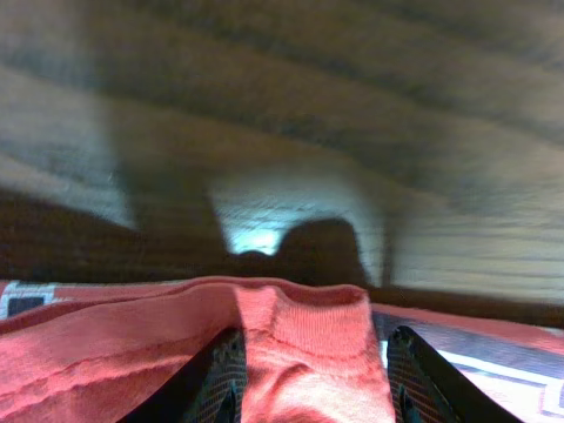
| estimated depth of pixel [93, 225] | 9.2cm |
| pixel [62, 300] depth (from camera) | 8.3cm |
| pixel [521, 304] to pixel [147, 349] dist | 10.5cm |
